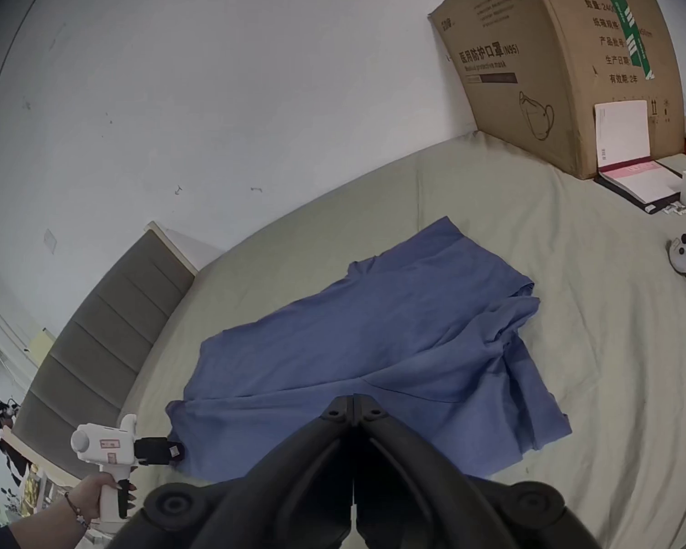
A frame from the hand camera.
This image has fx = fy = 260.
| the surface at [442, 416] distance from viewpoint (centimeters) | 21.4 |
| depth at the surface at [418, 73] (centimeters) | 74.0 |
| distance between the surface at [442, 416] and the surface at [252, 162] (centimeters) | 107.2 |
